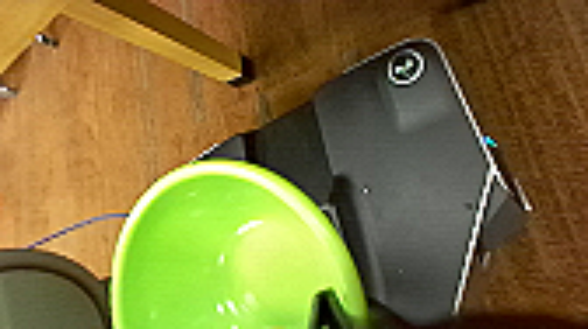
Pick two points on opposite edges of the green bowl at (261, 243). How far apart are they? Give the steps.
Physical span ≈ 9.6 cm
Edge pixels: (117, 243), (341, 243)
Span in the image = 341 − 117 = 224 px
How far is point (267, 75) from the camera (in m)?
1.00
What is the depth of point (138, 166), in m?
1.38
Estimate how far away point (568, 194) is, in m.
0.59
